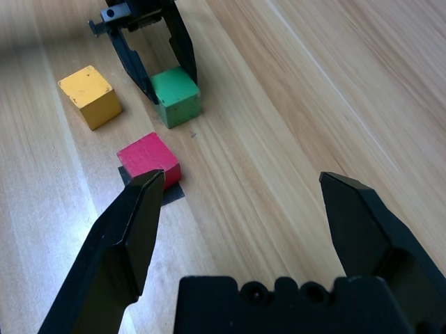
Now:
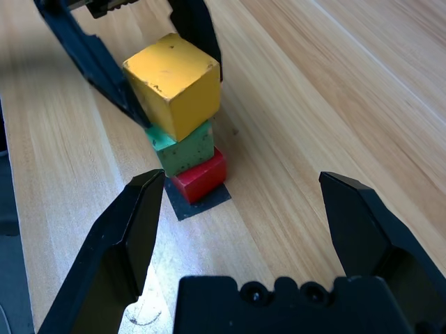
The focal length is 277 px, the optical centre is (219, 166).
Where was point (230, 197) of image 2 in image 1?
[183, 195]
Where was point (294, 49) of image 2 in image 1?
[254, 58]
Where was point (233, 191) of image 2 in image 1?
[187, 190]
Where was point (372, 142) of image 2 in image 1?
[311, 151]
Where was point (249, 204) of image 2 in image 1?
[200, 202]
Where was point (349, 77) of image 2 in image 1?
[299, 89]
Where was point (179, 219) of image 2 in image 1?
hidden
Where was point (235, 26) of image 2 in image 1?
[201, 29]
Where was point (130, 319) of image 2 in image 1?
hidden
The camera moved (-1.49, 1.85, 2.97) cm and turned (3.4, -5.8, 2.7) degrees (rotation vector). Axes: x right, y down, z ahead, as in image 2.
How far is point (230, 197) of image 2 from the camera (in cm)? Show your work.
In image 1: (183, 195)
Lens distortion: small
Corrected for the turn = (183, 195) rotated by (-3.4, 5.8, -2.7) degrees = (213, 212)
Shift in x = 213 - 230 = -17 px
Pixels from centre = 213 - 219 = -6 px
Depth = (focal length · move right - pixels from centre · move ahead) / shift = (277 · (-1.49) - (-6) · 2.97) / (-17) = (-412.73 - (-17.82)) / (-17) = -394.91 / (-17) = 23.2 cm
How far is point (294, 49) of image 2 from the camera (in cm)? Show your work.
In image 1: (254, 58)
Lens distortion: small
Corrected for the turn = (254, 58) rotated by (-3.4, 5.8, -2.7) degrees = (277, 73)
Shift in y = 73 - 49 = 24 px
Pixels from centre = 73 - 166 = -93 px
Depth = (focal length · move down - pixels from centre · move ahead) / shift = (277 · 1.85 - (-93) · 2.97) / 24 = (512.45 - (-276.21)) / 24 = 788.66 / 24 = 32.9 cm
